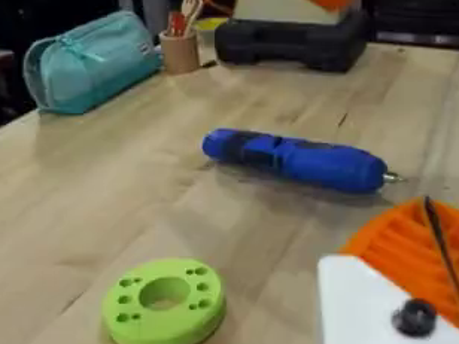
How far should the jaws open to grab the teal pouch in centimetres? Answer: 11.2
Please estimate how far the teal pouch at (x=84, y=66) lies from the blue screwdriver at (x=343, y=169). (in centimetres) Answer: 43.6
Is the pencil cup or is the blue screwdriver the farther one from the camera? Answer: pencil cup
